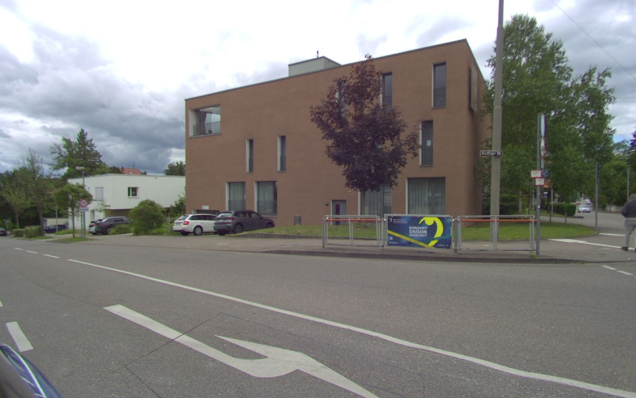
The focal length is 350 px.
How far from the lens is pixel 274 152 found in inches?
1026

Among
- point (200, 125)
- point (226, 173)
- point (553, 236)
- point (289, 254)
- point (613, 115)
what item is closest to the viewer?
point (289, 254)

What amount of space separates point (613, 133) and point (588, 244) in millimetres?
11400

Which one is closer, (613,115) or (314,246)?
(314,246)

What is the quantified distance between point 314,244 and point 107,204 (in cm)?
4540

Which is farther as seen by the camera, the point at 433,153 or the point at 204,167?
the point at 204,167

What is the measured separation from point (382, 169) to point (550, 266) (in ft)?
26.3

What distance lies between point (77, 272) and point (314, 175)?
16.6 metres

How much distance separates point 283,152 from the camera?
2632 cm

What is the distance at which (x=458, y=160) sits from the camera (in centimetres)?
1948

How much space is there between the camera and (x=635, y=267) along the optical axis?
8.09 metres

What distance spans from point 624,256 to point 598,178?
11410 mm

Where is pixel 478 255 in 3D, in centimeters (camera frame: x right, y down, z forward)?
(439, 149, 977)

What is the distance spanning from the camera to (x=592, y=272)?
7.74m

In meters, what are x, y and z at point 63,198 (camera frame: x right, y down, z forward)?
(-19.70, -0.06, 26.96)

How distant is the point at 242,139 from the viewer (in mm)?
27657

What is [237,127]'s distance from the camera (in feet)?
91.6

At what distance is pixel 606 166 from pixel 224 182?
24.9 meters

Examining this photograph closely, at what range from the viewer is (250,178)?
27.3 m

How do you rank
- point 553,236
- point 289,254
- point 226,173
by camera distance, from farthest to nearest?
point 226,173
point 553,236
point 289,254

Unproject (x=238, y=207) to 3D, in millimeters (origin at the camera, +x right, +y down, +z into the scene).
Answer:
(-6506, 663, 28716)

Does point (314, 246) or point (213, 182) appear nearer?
point (314, 246)

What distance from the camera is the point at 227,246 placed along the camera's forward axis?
15717mm
